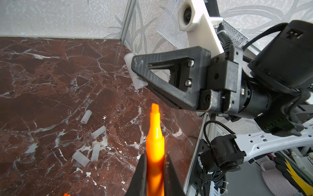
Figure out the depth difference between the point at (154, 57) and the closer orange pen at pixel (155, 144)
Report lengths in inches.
1.5 inches
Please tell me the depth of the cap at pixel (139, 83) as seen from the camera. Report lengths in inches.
4.7 inches
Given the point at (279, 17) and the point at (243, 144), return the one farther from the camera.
the point at (279, 17)
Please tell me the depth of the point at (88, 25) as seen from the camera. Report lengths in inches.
22.1 inches
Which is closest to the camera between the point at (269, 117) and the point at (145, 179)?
the point at (145, 179)
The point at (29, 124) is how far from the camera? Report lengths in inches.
9.7 inches
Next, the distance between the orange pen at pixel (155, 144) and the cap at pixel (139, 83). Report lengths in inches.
2.5 inches
